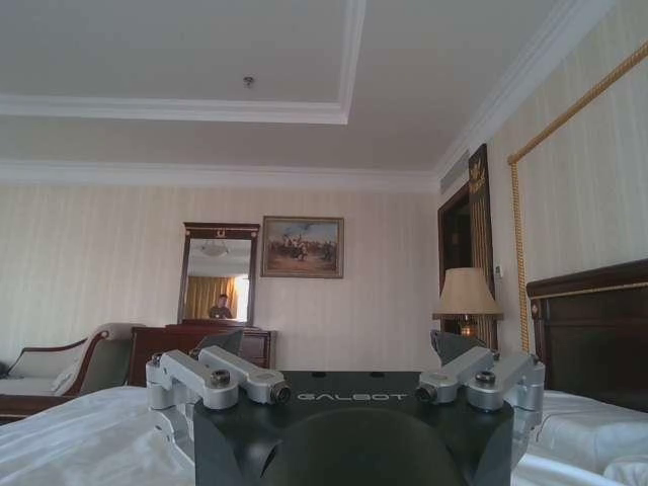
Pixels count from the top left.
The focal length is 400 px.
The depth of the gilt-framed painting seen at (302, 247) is 388.4 centimetres.
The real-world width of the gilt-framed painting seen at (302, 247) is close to 78.1 centimetres.
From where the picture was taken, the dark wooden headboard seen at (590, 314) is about 163.9 centimetres away.
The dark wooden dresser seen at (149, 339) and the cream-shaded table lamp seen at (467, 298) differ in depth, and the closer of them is the cream-shaded table lamp.
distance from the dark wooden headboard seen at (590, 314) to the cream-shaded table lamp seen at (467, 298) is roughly 82.6 centimetres
